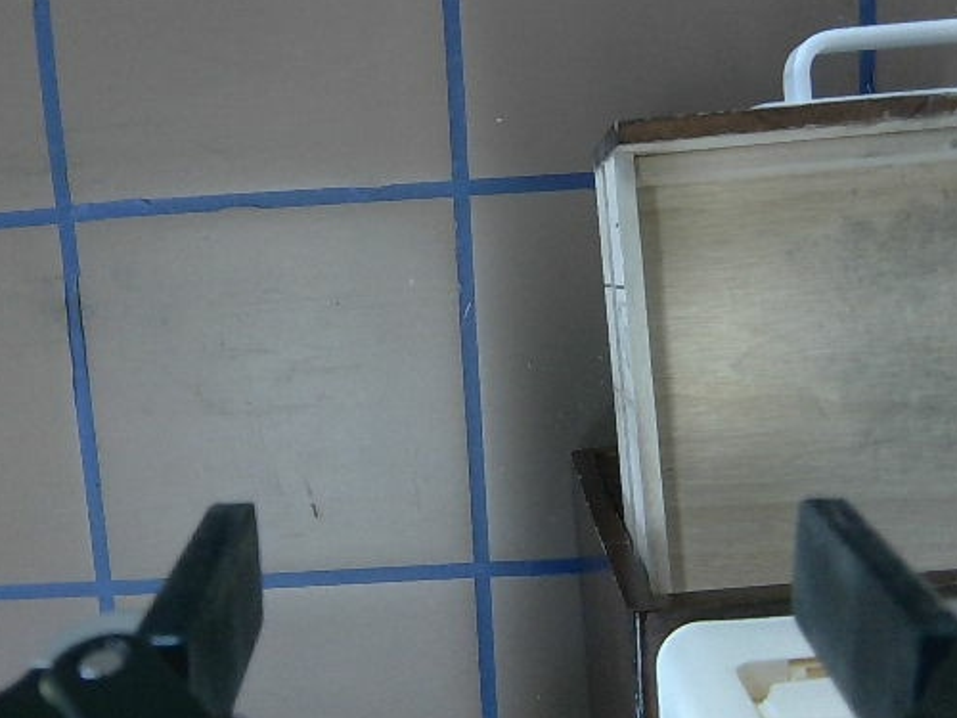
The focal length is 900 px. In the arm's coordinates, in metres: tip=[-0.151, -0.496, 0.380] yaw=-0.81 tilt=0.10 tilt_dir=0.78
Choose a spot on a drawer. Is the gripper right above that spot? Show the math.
Drawer: at (831, 355)
Going straight down, the gripper lands at: (499, 290)
Error right in the picture ≈ 0.153 m
Error up in the picture ≈ -0.020 m
Picture right, in the arm's axes = (cos(yaw), sin(yaw)) = (cos(-0.81), sin(-0.81)) = (0.689, -0.724)
Picture up, in the arm's axes = (-sin(yaw), cos(yaw)) = (0.724, 0.689)
Move = error right × picture right + error up × picture up = 0.153 × (0.689, -0.724) + (-0.020) × (0.724, 0.689) = (0.091, -0.125) m
New position = tip + move = (-0.151, -0.496) + (0.091, -0.125) = (-0.060, -0.621) m
Distance to move = √(0.091² + (-0.125)²) = 0.155 m
Lined up (within 0.02 m)? 0.155 ≥ 0.02, so no
